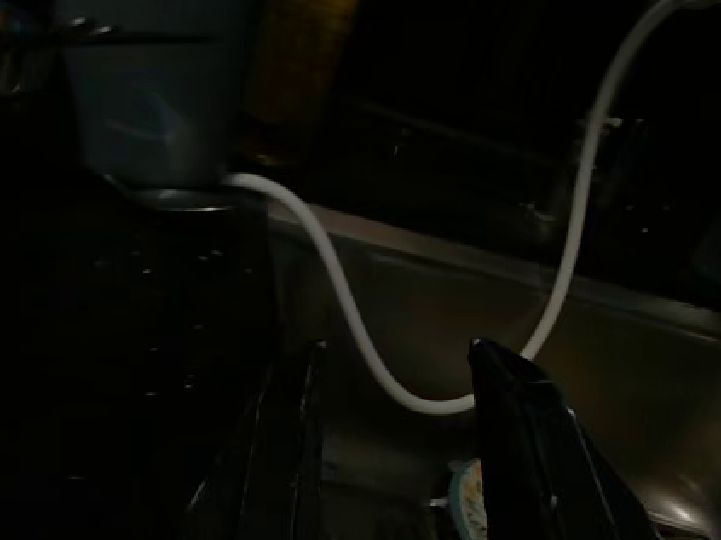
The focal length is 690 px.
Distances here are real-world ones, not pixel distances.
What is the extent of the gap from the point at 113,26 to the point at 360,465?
37.5 cm

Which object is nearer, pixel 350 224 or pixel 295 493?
pixel 295 493

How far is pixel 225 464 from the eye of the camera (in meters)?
0.079

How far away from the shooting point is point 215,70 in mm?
379

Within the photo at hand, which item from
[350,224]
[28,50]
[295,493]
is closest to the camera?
[295,493]

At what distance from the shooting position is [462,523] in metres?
0.483

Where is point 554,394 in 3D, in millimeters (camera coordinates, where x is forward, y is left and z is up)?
(91, -26, -17)

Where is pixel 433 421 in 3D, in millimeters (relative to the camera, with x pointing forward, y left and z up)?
(560, -61, -126)

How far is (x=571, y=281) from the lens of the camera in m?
0.561

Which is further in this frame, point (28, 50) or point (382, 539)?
point (382, 539)

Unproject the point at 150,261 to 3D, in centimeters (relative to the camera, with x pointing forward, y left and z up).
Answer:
(33.4, 10.3, 0.4)

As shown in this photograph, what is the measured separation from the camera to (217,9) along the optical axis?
1.181 ft

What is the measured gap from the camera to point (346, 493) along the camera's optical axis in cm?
54.3

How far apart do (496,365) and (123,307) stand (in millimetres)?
223

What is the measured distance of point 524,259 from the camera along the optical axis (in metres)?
0.553

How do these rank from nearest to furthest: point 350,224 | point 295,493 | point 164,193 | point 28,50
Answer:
point 295,493 < point 28,50 < point 164,193 < point 350,224

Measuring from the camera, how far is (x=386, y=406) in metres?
0.544

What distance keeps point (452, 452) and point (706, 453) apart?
0.234 meters

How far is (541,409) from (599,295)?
50.3cm

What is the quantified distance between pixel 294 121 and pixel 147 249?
202mm

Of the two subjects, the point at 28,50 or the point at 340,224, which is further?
the point at 340,224

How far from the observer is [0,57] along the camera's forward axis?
0.953 ft

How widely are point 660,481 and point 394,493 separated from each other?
258mm
